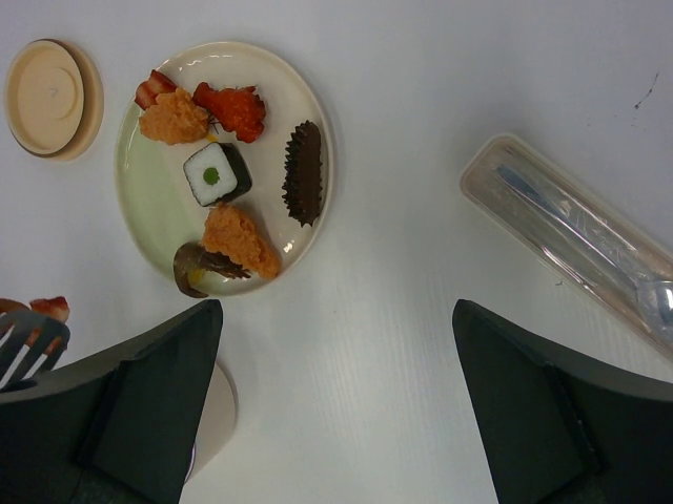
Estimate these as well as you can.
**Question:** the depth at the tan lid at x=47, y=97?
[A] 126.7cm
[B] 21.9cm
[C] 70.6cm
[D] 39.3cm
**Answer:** D

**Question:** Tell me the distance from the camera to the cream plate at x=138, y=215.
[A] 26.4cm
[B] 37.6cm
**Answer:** B

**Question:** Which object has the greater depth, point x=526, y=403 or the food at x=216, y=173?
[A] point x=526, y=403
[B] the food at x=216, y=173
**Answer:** B

